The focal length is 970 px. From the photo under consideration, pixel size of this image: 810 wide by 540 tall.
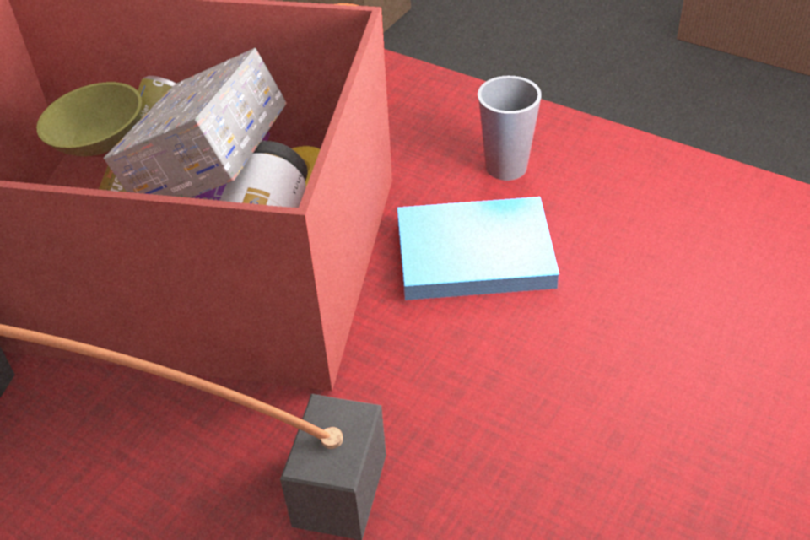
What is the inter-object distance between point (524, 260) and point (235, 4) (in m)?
0.383

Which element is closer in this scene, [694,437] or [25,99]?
[694,437]

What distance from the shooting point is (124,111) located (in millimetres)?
959

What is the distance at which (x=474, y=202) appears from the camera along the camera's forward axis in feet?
3.415

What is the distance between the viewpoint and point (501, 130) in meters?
1.040

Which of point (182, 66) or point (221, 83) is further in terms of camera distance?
point (182, 66)

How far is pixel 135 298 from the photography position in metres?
0.852

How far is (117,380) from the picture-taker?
0.921 metres

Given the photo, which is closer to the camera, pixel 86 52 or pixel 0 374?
pixel 0 374

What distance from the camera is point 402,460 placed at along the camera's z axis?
84.6 centimetres

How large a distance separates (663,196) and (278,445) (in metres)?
0.505

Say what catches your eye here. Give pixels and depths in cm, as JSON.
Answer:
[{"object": "box", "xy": [476, 249], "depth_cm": 99.2}, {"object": "bowl", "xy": [90, 119], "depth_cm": 96.5}]

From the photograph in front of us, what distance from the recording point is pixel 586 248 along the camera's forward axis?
101.8 cm

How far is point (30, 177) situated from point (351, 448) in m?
0.549

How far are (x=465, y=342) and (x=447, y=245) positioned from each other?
113 mm

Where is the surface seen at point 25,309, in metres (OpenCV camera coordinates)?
(-0.347, 0.036, 0.892)

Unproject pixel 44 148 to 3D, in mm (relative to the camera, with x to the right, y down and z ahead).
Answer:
(-410, -138, 1107)

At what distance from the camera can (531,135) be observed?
106.1 cm
